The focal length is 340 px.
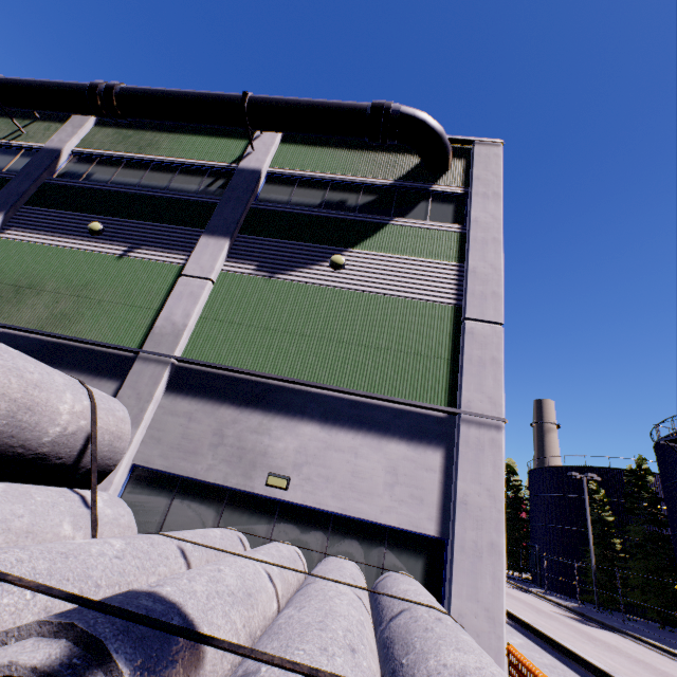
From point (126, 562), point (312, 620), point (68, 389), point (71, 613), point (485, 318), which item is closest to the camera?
point (71, 613)

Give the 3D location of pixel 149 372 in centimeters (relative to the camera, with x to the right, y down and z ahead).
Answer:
(-468, 85, 840)

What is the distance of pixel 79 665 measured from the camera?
1.45 m

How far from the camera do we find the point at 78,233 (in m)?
11.1

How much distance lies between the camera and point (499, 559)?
6.32 m

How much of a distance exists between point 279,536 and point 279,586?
310cm

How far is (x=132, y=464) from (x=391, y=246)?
8.79 m

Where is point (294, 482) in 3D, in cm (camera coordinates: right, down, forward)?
(-94, 310, 728)

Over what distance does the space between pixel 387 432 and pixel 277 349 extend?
3437mm

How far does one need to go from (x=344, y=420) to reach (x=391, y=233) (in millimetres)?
5968

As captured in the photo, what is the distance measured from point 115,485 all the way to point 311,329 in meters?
5.56

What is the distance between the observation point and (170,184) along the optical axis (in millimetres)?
12164

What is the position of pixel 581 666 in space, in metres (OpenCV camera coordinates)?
(7.76, 10.50, 10.82)

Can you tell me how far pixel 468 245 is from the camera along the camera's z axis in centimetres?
985

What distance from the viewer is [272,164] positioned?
40.1 ft

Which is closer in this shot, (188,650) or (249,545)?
(188,650)

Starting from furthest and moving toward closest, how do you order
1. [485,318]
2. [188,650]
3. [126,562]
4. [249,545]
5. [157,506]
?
[485,318], [157,506], [249,545], [126,562], [188,650]

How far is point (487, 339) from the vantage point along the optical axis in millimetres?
8414

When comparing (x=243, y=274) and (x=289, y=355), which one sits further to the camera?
(x=243, y=274)

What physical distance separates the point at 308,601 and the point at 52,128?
1931 cm

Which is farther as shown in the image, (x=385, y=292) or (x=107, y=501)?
(x=385, y=292)

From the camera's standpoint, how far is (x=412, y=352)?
8562 millimetres

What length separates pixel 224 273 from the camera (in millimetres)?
10016
